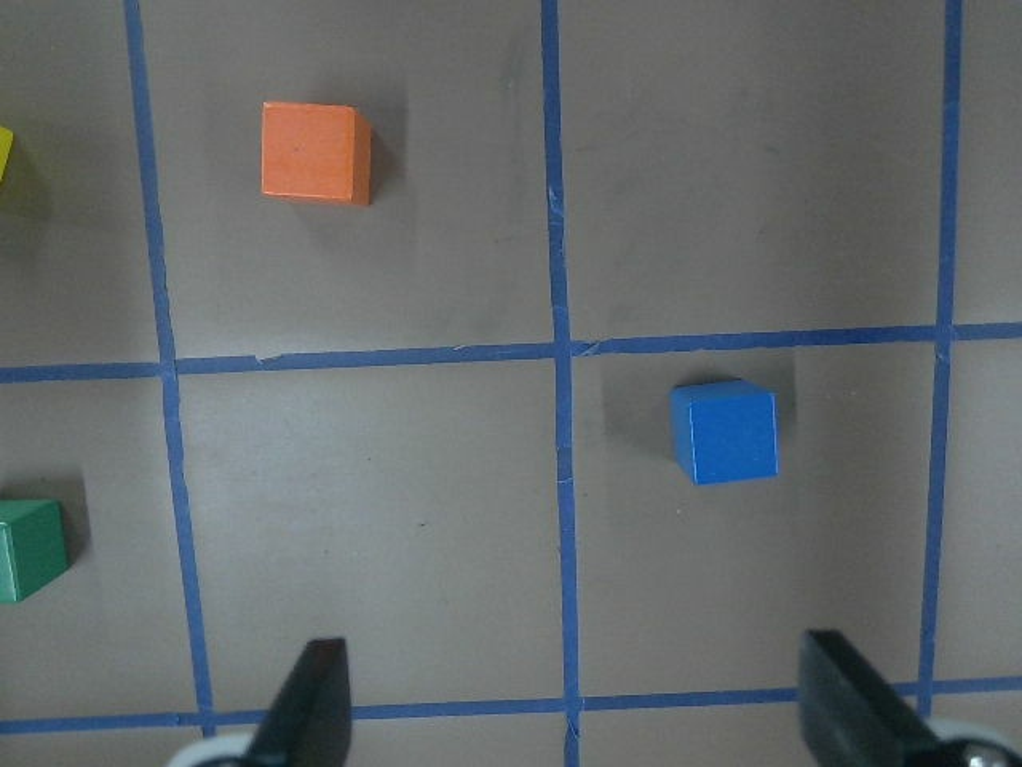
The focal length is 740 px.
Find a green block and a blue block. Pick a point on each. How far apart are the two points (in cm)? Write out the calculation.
Green block: pixel (34, 555), depth: about 44.7 cm
Blue block: pixel (725, 422), depth: about 41.6 cm
Gap across the image: about 42.0 cm
Depth gap = 44.7 - 41.6 = 3.1 cm
Distance = sqrt(gap across the image^2 + depth gap^2) = sqrt(42.0^2 + 3.1^2) = 42.1 cm
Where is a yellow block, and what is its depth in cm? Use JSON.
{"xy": [5, 135], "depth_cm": 43.2}
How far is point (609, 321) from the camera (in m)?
0.46
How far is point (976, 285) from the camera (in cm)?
45.5
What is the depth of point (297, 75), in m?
0.44
